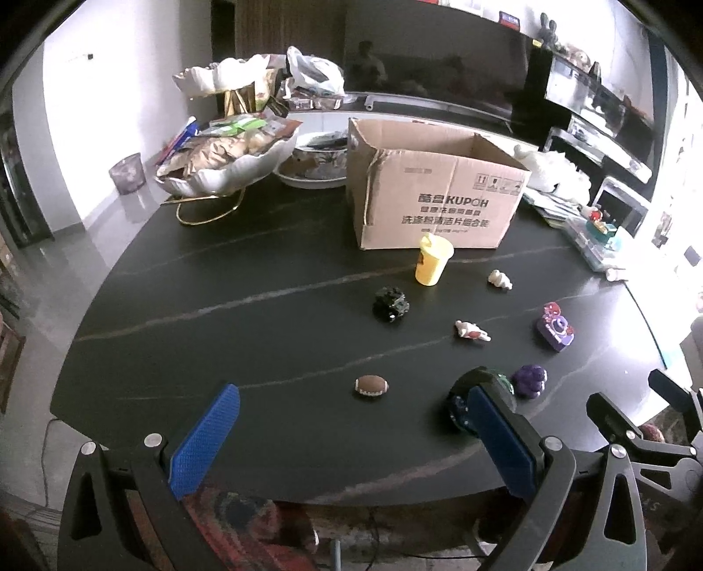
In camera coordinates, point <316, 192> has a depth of 476 millimeters.
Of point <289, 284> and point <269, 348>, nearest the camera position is point <269, 348>.
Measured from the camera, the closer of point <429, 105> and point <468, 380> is point <468, 380>.
